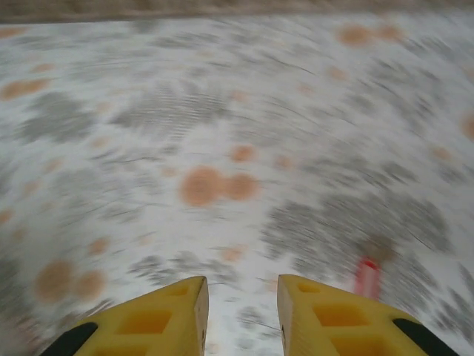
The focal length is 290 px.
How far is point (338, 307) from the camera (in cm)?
7.0
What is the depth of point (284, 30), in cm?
38.7
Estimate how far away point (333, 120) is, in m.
0.309
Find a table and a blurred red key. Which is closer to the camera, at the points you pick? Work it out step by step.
Table: pixel (222, 111), depth ~ 34.2 cm
Blurred red key: pixel (366, 276), depth ~ 23.0 cm
Comparison: 23.0 < 34.2
Closer to the camera: blurred red key
